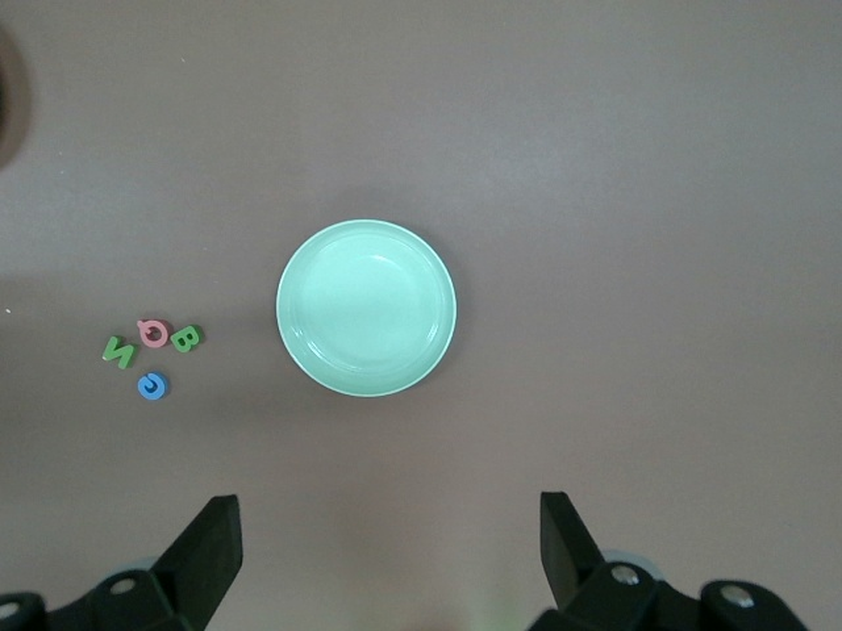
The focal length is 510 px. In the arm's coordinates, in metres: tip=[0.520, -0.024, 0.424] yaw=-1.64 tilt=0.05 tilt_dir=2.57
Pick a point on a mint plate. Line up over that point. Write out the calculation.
Mint plate: pixel (366, 309)
Spot straight below the gripper: (419, 310)
Gap right in the image ~ -0.061 m
Gap up in the image ~ 0.002 m
Image right, in the arm's axes = (cos(yaw), sin(yaw)) = (cos(-1.64), sin(-1.64)) = (-0.069, -0.998)
Image up, in the arm's axes = (-sin(yaw), cos(yaw)) = (0.998, -0.069)
Move = gap right * image right + gap up * image up = -0.061 * (-0.069, -0.998) + 0.002 * (0.998, -0.069) = (0.006, 0.061) m
New position = tip + move = (0.520, -0.024) + (0.006, 0.061) = (0.526, 0.037) m
Distance to move = sqrt(0.006**2 + 0.061**2) = 0.061 m
Already lined up (within 0.02 m)? 0.061 >= 0.02, so no
